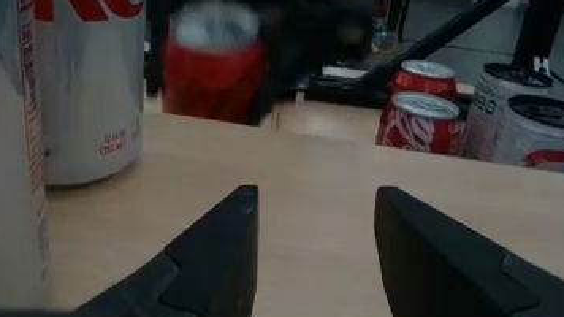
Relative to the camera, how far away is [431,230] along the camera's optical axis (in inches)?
3.29

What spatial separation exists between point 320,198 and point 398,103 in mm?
199

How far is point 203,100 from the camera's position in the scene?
1.057ft

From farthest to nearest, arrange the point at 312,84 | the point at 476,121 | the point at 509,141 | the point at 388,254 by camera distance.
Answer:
the point at 312,84 → the point at 476,121 → the point at 509,141 → the point at 388,254

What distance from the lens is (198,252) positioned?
75 millimetres

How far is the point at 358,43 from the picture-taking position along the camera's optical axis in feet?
1.098

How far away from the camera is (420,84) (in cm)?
47.7

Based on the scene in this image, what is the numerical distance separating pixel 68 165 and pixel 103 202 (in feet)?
0.066

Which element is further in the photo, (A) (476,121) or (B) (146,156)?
(A) (476,121)

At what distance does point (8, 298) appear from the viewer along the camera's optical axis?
132 mm

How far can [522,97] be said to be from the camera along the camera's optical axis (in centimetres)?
35.1

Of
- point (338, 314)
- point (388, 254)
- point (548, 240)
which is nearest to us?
point (388, 254)

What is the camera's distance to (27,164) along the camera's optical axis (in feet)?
0.406

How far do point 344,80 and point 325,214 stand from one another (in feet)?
1.825

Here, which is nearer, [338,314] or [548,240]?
[338,314]

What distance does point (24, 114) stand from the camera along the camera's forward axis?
0.117 metres

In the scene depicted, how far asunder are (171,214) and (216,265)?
0.140 m

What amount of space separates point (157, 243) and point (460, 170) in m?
0.161

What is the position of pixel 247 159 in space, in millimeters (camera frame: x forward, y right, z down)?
(257, -17, 0)

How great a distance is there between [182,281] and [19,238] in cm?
8.1

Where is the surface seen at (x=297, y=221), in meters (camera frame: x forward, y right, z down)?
(0.212, 0.006, 0.025)

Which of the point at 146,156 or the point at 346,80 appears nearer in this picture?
the point at 146,156

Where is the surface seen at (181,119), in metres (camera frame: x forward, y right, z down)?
(0.291, -0.057, -0.022)
